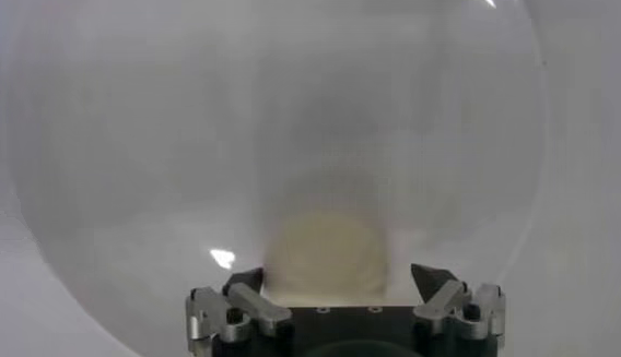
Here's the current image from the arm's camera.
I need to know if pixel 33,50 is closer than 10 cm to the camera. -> no
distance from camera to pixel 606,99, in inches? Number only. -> 9.7
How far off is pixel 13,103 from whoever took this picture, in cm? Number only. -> 19.5
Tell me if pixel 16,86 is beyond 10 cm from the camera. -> yes
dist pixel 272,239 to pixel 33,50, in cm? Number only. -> 16.5
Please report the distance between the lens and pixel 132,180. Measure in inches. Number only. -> 8.5
